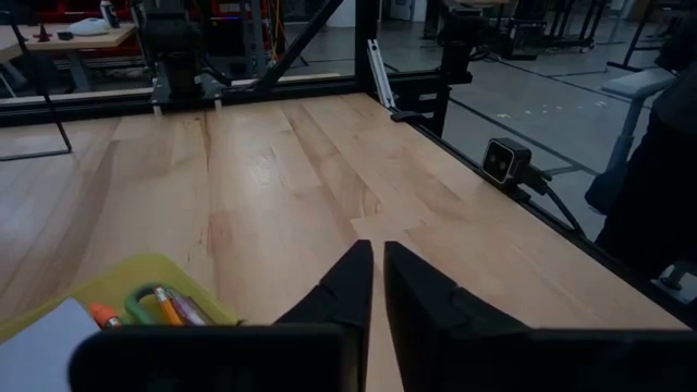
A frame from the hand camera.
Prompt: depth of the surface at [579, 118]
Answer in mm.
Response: 3028 mm

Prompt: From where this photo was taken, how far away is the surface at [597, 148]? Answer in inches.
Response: 98.2 in

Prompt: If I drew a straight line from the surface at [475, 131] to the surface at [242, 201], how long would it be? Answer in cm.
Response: 263.8 cm

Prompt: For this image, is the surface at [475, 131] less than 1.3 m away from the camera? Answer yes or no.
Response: no

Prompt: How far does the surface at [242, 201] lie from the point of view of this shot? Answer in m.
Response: 0.416 m

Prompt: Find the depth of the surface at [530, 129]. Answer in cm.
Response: 279.4 cm

